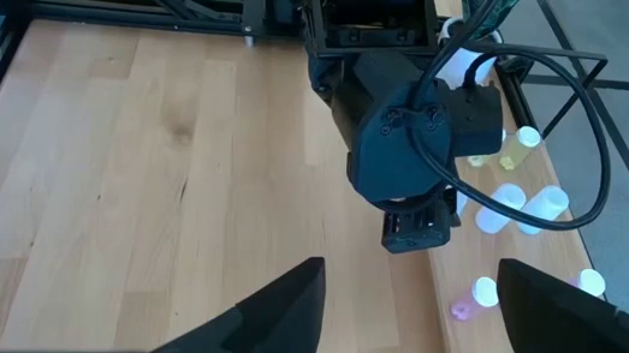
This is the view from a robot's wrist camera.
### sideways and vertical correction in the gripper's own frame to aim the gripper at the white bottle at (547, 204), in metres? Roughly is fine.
Right: 0.18 m, down: 0.08 m

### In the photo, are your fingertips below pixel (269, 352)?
No

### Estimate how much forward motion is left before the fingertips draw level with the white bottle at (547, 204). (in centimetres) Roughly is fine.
Approx. 30 cm

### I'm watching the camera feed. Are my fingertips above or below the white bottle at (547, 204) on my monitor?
Below

